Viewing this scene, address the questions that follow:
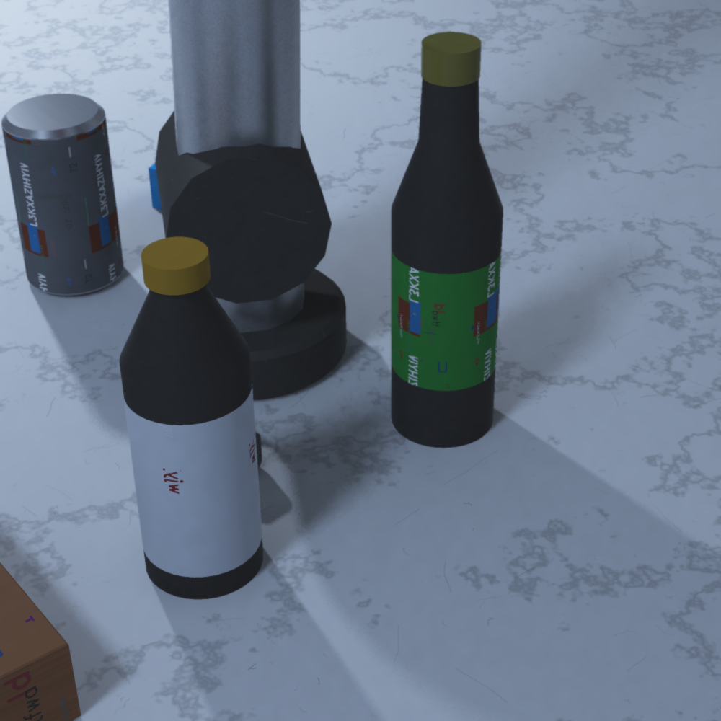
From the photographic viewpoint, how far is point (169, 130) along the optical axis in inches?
33.26

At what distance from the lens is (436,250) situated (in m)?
0.738

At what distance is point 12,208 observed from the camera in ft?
3.480

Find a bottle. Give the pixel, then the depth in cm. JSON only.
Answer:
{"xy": [445, 259], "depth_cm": 74.0}

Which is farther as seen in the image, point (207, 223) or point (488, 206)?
point (207, 223)

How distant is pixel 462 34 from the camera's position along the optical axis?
0.715 metres

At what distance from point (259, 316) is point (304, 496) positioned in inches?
4.98

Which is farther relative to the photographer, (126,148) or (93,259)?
(126,148)

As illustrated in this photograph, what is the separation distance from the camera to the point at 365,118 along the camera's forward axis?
46.80 inches

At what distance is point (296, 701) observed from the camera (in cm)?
65.1

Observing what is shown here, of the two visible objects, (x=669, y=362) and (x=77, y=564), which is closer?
(x=77, y=564)

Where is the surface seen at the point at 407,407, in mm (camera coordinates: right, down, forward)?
(27, 26, 804)

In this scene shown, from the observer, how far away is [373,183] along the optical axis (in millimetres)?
1088

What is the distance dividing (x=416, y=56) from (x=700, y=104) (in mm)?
265

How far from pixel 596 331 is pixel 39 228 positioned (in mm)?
368

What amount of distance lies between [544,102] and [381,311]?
366 millimetres

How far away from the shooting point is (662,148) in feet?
3.721

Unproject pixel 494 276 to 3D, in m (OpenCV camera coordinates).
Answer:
(0.073, -0.045, 0.762)
